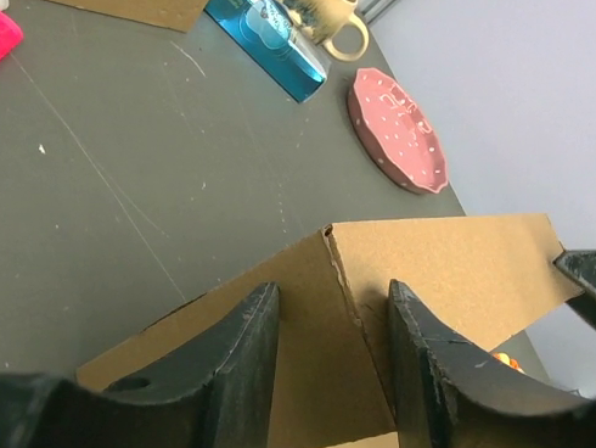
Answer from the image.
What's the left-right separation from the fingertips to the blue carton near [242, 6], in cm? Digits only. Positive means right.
-9.0
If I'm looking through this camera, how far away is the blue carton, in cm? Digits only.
47.0
